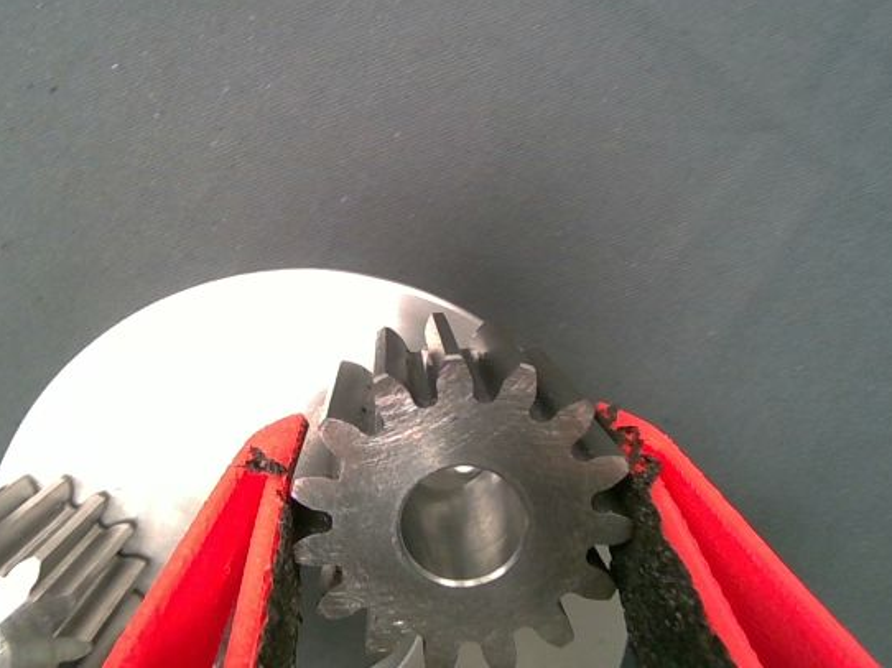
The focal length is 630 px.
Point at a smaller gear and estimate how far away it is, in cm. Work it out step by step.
Pixel: (461, 515)
Opposite edges: (333, 462), (617, 543)
Span in the image = sqrt((617 - 333)^2 + (543 - 462)^2) = 295 px
Actual span: about 3.6 cm
Depth = focal length * actual span / span in the image = 630 * 3.6 / 295 = 7.7 cm
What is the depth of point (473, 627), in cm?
7.6
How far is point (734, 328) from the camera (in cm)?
13.5
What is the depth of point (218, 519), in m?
0.070
